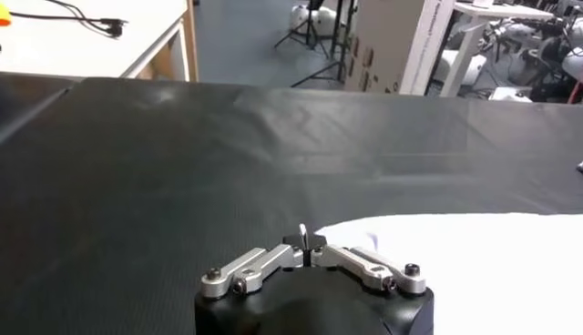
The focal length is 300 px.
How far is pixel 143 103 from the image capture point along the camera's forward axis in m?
0.362

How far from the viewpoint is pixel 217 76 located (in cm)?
236.2

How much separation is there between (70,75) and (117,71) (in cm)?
6.4

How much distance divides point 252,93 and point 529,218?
33.3cm

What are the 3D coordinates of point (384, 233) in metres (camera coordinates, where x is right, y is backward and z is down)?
(0.073, -0.236, 0.051)

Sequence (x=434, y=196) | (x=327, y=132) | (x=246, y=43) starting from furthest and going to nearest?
(x=246, y=43)
(x=327, y=132)
(x=434, y=196)

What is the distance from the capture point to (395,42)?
3.932 ft

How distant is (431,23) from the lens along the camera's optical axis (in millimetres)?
1031

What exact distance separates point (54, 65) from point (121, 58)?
9.2 centimetres

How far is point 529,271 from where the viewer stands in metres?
0.221

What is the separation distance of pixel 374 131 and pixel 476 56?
279.8cm

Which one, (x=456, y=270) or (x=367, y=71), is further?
(x=367, y=71)

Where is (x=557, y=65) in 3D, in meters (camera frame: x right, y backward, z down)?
(1.509, -1.689, -0.583)

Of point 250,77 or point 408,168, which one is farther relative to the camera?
point 250,77

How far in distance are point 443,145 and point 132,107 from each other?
0.367m

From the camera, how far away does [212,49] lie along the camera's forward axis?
111.42 inches

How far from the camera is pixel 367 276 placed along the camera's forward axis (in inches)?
6.29

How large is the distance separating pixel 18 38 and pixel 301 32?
3211mm

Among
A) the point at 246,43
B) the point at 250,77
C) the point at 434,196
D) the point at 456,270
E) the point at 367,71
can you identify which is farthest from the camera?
the point at 246,43

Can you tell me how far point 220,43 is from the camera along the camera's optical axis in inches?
117.70

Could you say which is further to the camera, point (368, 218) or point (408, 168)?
point (408, 168)

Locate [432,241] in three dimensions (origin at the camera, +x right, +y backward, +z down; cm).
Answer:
(11.1, -23.5, 5.8)

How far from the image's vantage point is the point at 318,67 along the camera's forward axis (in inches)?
104.80
